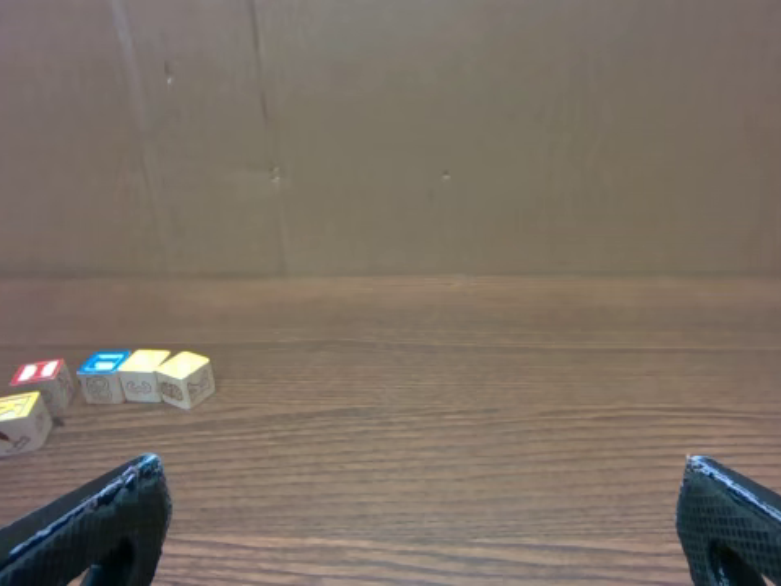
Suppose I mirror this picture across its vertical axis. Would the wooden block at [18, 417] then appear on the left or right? Right
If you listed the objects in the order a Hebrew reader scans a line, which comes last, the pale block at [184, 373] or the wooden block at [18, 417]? The wooden block
